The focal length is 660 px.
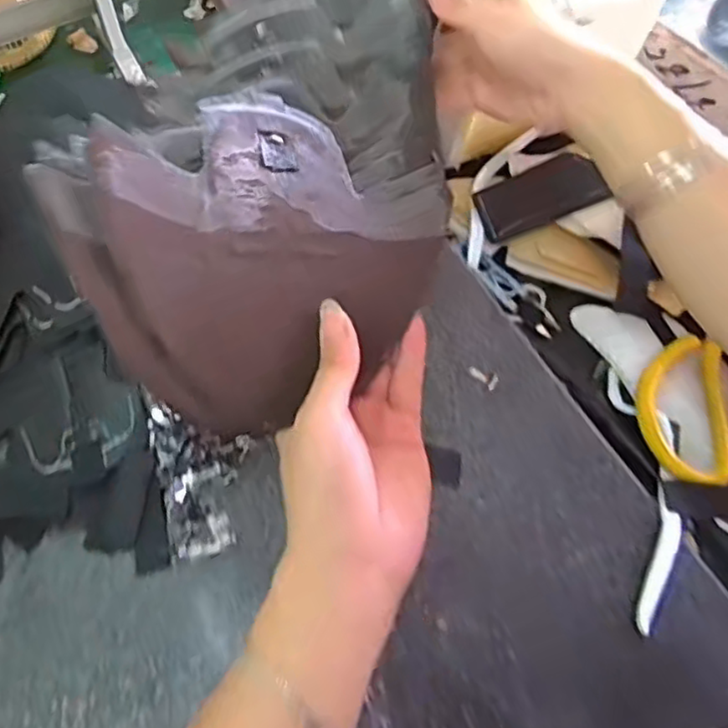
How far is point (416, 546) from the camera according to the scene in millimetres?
332

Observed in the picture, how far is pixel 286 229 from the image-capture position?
336 millimetres

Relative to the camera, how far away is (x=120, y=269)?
29.4cm

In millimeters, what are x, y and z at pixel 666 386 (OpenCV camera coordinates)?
(193, 6, 487)

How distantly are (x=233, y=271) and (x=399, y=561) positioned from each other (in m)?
0.151

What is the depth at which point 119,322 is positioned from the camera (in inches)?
11.71

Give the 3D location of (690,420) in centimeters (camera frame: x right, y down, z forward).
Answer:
(20.4, 2.7, 48.2)

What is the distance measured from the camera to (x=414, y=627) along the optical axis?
16.59 inches

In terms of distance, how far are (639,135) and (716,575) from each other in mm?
258

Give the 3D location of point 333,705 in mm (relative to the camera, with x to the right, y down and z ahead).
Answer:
(-17, 134, 308)

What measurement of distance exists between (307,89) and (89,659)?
35.9 cm

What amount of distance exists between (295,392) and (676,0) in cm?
199.5

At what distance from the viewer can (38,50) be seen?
150.9 cm

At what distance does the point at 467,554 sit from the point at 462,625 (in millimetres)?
37

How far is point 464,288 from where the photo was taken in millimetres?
515

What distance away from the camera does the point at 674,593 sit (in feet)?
1.430

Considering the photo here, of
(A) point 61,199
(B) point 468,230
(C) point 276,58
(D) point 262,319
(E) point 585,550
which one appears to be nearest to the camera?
(A) point 61,199

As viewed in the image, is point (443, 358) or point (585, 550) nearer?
point (585, 550)

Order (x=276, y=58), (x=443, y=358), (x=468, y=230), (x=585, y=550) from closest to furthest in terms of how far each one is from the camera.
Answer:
(x=276, y=58), (x=585, y=550), (x=443, y=358), (x=468, y=230)

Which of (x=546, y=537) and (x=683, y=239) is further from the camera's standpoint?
(x=546, y=537)

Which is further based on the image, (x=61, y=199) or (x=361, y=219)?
(x=361, y=219)

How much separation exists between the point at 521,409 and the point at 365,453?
0.622 feet

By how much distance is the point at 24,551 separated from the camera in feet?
1.358
